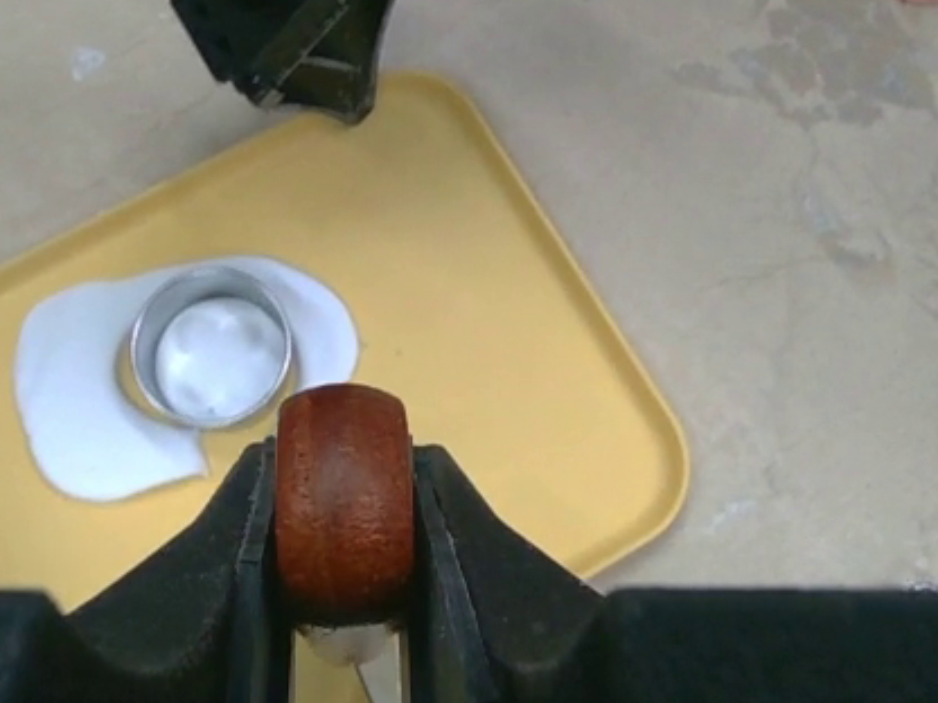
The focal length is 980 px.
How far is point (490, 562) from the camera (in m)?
0.091
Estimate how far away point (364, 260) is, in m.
0.411
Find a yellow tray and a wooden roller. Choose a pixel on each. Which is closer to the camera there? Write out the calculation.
Yellow tray: at (391, 203), depth ≈ 41.8 cm
Wooden roller: at (343, 445), depth ≈ 11.3 cm
Depths: 11.3 < 41.8
Closer to the camera: wooden roller
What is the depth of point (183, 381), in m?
0.395
